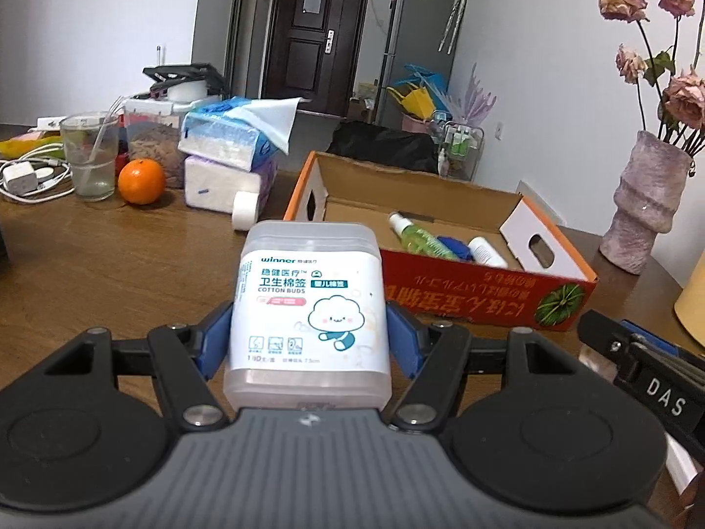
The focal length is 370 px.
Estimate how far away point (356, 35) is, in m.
4.219
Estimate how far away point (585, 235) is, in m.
0.589
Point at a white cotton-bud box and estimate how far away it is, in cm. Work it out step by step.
Location: (308, 304)
Edges: (233, 315), (387, 315)
Apparent span = 387 - 233 = 154 px
True span ≈ 5.5 cm
Depth = focal length × true span / apparent span = 370 × 5.5 / 154 = 13.2 cm
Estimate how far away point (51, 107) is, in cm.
263.4
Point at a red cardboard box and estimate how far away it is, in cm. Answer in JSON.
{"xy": [475, 299], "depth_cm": 31.3}
